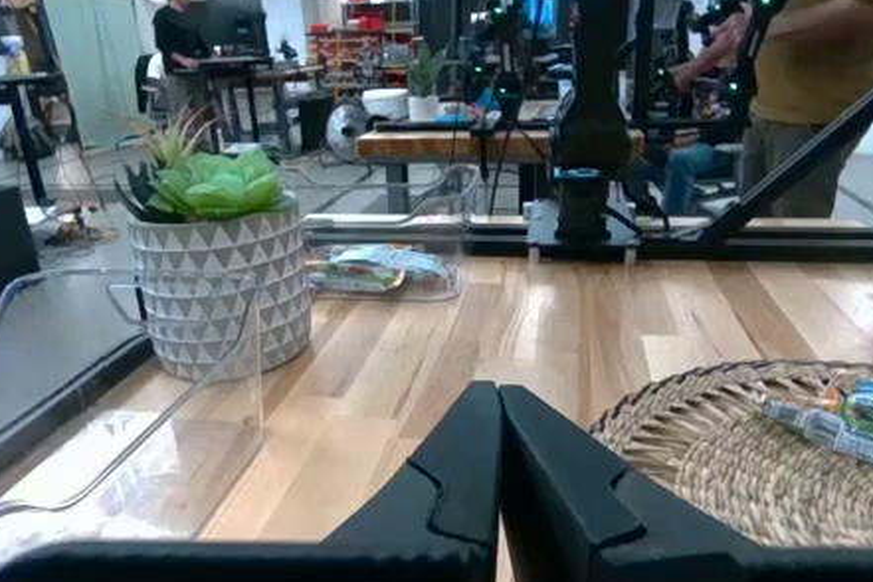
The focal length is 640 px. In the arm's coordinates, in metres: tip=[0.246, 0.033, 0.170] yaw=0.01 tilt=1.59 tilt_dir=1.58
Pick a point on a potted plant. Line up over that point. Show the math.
Potted plant: pixel (216, 220)
Spot straight below the gripper: below the picture
Offset right in the picture ≈ -0.181 m
Offset up in the picture ≈ 0.368 m
Picture right, in the arm's axes = (cos(yaw), sin(yaw)) = (cos(0.01), sin(0.01)) = (1.000, 0.010)
Picture up, in the arm's axes = (-sin(yaw), cos(yaw)) = (-0.010, 1.000)
Move = offset right × picture right + offset up × picture up = -0.181 × (1.000, 0.010) + 0.368 × (-0.010, 1.000) = (-0.185, 0.366) m
Goal = tip + move = (0.246, 0.033) + (-0.185, 0.366) = (0.061, 0.399) m
Length of the move = √((-0.185)² + 0.366²) = 0.410 m
Lined up already (within 0.02 m)? 0.410 ≥ 0.02, so no
